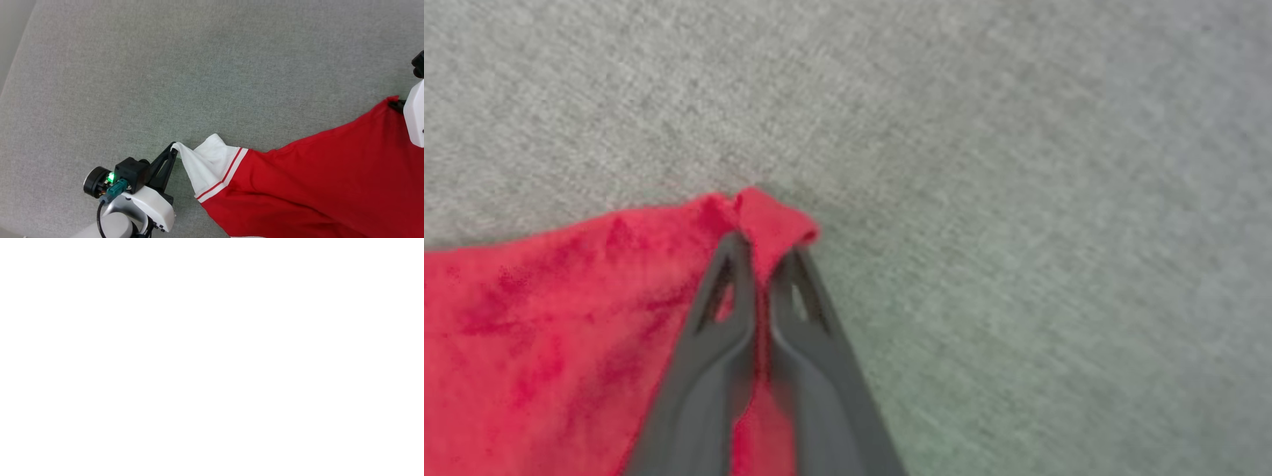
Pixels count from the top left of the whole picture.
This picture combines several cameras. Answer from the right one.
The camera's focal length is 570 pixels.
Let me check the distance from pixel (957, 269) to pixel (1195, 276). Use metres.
0.047 metres
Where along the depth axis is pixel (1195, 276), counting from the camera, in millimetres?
119 millimetres
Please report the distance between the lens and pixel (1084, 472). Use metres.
0.118 metres
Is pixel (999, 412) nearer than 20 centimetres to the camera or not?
Yes
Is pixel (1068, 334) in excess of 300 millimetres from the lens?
No
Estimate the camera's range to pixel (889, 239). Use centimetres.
10.7 centimetres
